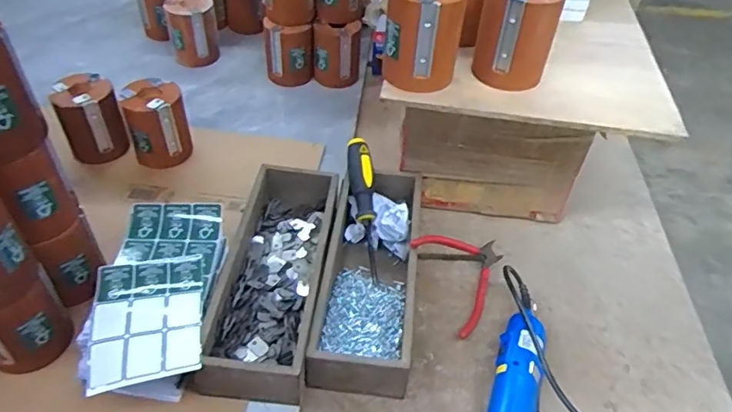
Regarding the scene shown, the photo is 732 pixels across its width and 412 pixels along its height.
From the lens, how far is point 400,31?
54.8cm

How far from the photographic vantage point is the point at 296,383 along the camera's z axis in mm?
501

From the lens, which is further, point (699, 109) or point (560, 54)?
point (699, 109)

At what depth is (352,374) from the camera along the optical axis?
1.755 ft

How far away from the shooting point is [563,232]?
72.9 centimetres

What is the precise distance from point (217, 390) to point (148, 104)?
38.8 centimetres

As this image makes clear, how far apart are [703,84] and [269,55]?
2.026 meters

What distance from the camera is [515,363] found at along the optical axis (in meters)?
0.542

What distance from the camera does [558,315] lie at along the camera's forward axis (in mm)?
629

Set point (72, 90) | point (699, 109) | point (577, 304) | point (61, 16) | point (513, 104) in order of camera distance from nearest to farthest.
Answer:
point (513, 104), point (577, 304), point (72, 90), point (61, 16), point (699, 109)

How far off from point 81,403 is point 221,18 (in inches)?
30.41

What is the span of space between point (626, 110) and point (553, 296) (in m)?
0.228

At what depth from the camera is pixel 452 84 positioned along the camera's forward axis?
1.969 ft

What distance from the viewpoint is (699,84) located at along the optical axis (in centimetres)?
220.1

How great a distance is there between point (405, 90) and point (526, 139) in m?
0.166

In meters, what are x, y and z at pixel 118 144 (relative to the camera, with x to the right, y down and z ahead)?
(-0.356, -0.088, 0.777)

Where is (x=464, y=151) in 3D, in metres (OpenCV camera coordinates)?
(0.123, -0.068, 0.677)

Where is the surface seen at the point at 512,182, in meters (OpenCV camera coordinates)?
(0.187, -0.030, 0.689)

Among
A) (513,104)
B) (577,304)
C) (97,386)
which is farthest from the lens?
(577,304)

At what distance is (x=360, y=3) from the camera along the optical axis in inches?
34.94

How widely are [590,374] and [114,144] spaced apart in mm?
686

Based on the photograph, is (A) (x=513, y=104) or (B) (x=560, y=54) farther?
(B) (x=560, y=54)

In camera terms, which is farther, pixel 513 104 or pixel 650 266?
pixel 650 266
